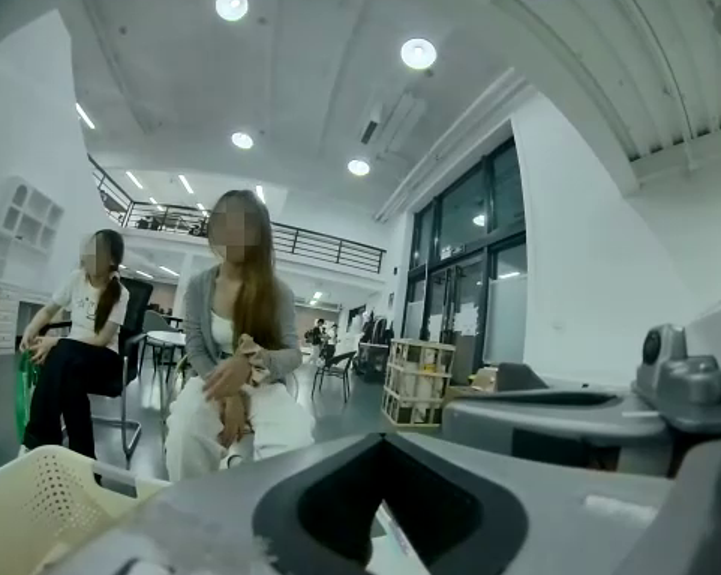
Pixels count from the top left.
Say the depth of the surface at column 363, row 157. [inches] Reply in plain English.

The distance from the camera to the surface at column 363, row 157 is 196.6 inches.

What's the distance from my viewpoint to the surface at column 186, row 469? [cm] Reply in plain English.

The surface at column 186, row 469 sits 41.7 centimetres from the camera.

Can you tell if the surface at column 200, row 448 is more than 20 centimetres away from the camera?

Yes.

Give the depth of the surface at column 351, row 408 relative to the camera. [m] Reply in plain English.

The surface at column 351, row 408 sits 2.425 metres from the camera.

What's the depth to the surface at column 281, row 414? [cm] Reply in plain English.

The distance from the camera to the surface at column 281, row 414 is 65.9 centimetres.

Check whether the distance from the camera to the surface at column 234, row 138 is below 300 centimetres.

No.

